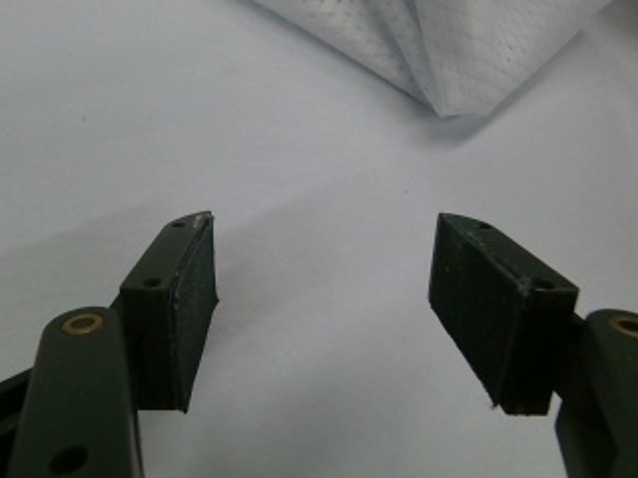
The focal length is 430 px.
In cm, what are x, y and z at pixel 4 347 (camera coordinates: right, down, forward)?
(-7.9, 2.7, 10.1)

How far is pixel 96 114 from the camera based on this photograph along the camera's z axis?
13.3cm

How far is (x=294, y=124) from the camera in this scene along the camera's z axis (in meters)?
0.163

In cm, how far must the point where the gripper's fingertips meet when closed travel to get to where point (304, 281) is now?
2.8

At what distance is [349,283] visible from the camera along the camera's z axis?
5.76 inches

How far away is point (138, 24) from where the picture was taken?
153 mm

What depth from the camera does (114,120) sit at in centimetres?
13.5

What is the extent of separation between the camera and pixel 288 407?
0.406ft

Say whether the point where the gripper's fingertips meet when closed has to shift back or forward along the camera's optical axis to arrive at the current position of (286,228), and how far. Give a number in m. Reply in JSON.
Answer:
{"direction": "forward", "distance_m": 0.031}

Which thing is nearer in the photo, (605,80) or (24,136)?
(24,136)

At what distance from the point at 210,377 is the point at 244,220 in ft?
0.165

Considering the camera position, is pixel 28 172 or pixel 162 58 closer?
pixel 28 172

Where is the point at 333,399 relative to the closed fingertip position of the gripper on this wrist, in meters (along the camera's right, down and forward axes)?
(0.005, 0.040, 0.016)

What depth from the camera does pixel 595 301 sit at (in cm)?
19.0

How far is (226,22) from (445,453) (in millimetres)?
174

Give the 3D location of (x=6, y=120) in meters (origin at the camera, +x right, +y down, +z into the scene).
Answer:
(-0.094, -0.036, 0.122)

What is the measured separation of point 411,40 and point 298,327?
0.422 ft

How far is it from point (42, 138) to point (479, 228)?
0.408ft

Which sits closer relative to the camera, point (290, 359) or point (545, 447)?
point (290, 359)

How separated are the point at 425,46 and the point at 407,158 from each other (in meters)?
0.045

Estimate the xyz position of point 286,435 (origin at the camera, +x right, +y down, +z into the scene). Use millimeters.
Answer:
(-9, 55, 121)

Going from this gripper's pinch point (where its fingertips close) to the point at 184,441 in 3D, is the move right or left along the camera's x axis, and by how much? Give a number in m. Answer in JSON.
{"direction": "left", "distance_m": 0.035}

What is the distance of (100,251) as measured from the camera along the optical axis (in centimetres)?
11.9

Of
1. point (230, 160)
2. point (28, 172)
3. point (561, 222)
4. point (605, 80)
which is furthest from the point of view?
point (605, 80)

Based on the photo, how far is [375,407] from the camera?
0.439 feet

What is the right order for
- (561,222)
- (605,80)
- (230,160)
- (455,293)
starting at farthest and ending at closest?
(605,80) > (561,222) > (230,160) > (455,293)
